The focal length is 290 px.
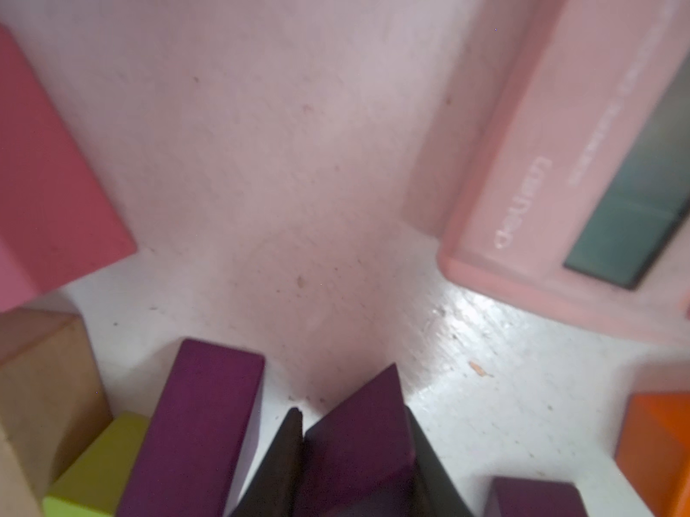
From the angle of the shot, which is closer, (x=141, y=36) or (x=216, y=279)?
(x=141, y=36)

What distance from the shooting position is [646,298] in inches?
2.65

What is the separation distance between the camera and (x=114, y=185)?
0.283 ft

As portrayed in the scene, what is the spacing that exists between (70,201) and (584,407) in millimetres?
164

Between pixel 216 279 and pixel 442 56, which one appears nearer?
pixel 442 56

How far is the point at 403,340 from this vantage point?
0.315 feet

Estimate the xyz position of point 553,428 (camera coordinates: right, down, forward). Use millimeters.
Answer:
(73, 56, 101)

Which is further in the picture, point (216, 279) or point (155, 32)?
point (216, 279)

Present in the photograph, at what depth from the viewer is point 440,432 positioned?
0.107 m

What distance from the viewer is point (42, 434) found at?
0.300ft

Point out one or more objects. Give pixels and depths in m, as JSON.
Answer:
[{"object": "purple wedge", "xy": [368, 398], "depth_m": 0.092}]

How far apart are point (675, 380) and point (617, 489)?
0.156ft

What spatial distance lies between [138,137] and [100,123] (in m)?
0.011

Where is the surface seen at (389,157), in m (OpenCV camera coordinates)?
(0.012, -0.025, 0.077)

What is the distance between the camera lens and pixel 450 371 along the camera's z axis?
9.8 centimetres

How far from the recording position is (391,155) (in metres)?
0.076

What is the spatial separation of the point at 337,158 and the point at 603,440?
0.126 m

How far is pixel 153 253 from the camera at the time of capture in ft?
0.307
